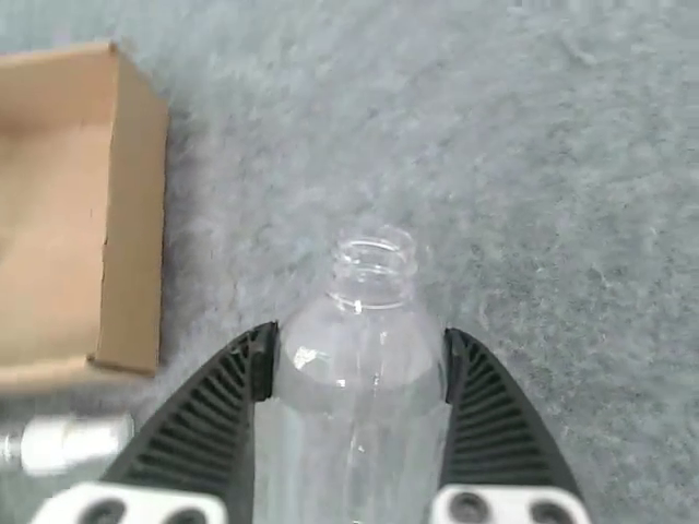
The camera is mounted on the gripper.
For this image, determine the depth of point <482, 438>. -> Estimated at 9.4 cm.
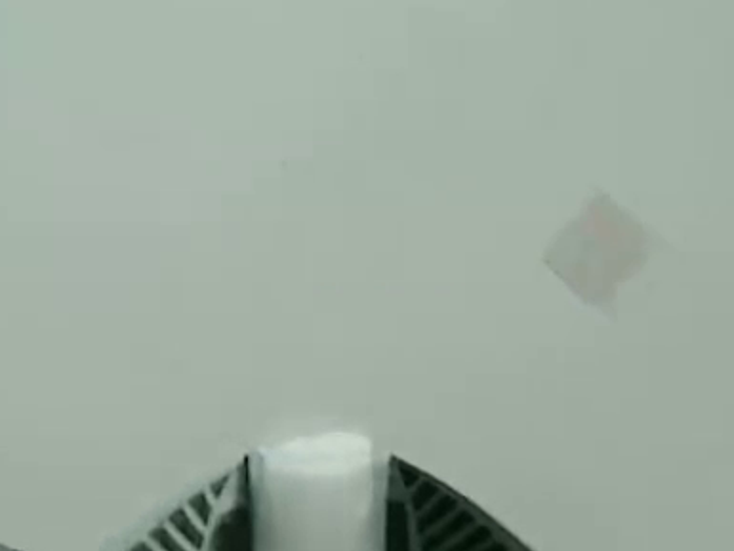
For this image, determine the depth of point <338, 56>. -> Estimated at 52.2 cm.
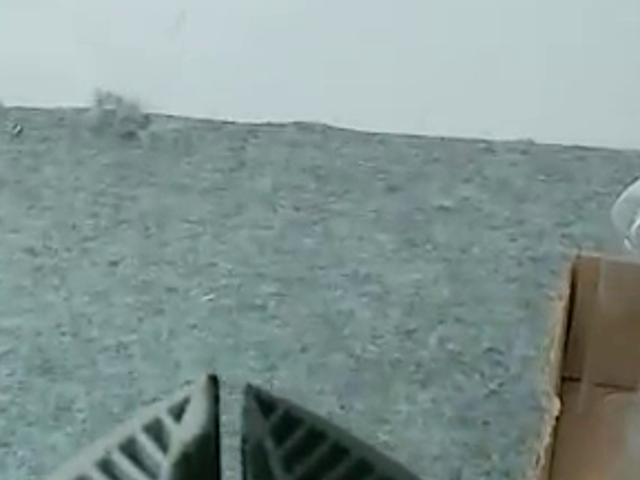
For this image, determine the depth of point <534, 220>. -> Estimated at 52.3 cm.
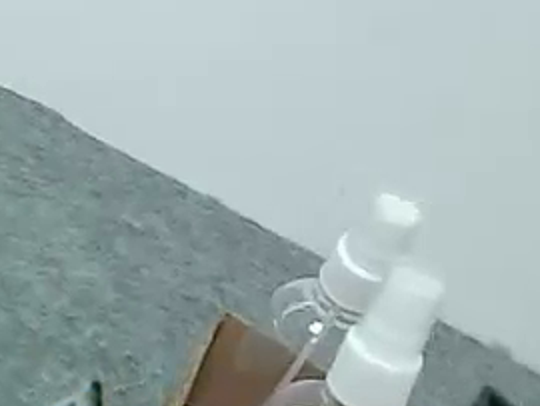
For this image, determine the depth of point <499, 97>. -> Estimated at 53.1 cm.
